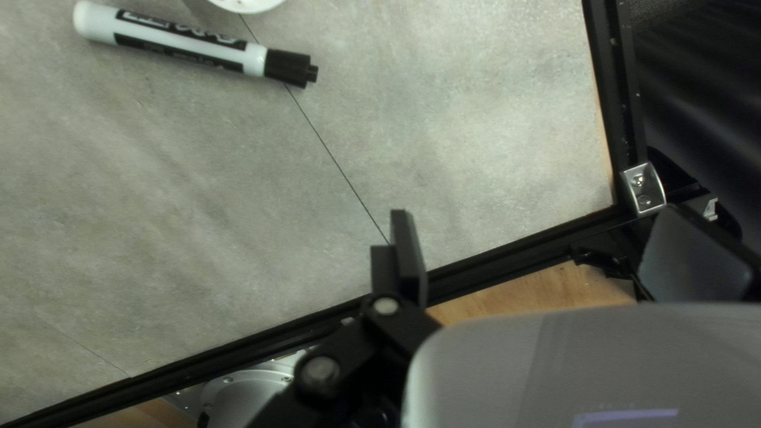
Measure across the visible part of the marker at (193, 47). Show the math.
Physical size ≈ 1.5 cm
Endpoints: (191, 60), (198, 29)
Size in pixels = √((198 - 191)² + (60 - 29)²) = 32 px
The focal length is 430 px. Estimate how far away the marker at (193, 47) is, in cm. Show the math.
Depth = focal length · physical size / size in pixels = 430 · 1.5 / 32 = 20.2 cm
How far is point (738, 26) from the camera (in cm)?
36.0
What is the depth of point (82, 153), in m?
0.25
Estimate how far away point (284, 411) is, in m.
0.09
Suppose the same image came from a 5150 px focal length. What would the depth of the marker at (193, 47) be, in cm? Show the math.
Depth = focal length · physical size / size in pixels = 5150 · 1.5 / 32 = 241.4 cm
